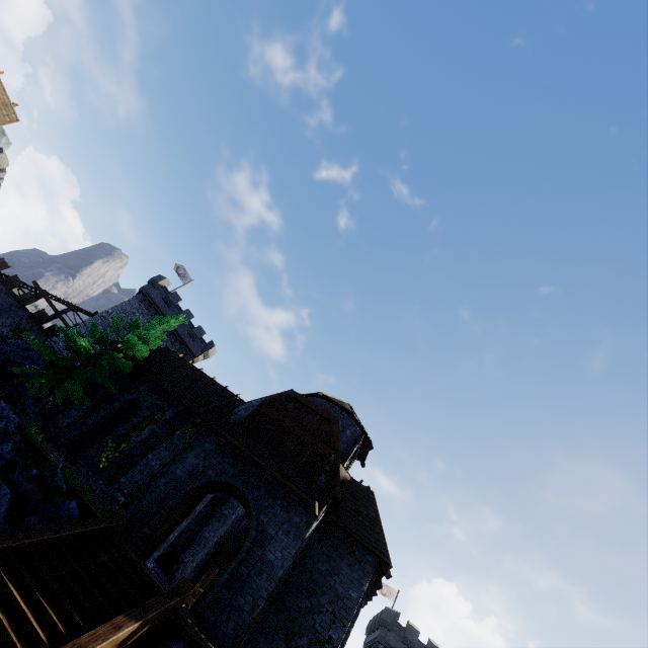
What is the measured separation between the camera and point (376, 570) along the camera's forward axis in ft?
48.0

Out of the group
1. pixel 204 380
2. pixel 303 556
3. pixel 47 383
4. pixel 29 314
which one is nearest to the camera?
pixel 303 556

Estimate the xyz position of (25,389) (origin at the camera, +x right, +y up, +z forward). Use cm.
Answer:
(-1440, -315, 1565)

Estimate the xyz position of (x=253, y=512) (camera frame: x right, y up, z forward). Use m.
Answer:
(-2.72, -7.30, 12.52)

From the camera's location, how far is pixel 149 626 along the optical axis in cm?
776

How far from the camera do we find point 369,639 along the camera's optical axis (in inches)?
1625

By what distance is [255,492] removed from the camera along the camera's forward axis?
43.7 feet

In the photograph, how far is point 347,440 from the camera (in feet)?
64.6

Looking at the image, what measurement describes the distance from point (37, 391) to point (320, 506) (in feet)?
47.5

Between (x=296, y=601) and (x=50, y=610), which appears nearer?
(x=50, y=610)

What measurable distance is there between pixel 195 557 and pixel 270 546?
9544 mm

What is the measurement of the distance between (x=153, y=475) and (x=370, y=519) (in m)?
11.1

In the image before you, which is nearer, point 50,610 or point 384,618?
point 50,610

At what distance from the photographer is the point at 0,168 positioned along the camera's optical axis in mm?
33375

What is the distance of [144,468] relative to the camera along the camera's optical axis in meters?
16.4

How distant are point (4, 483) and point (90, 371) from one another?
10.2 meters

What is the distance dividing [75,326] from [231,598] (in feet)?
110

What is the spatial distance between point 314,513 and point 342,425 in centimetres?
819

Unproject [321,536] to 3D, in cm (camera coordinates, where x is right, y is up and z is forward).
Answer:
(-12, -980, 1497)

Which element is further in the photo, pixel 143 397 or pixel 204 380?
pixel 204 380

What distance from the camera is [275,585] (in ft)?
36.8

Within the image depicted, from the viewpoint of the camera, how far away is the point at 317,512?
39.5 feet

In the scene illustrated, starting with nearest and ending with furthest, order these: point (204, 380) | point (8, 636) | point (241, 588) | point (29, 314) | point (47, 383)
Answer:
point (8, 636) → point (241, 588) → point (47, 383) → point (204, 380) → point (29, 314)
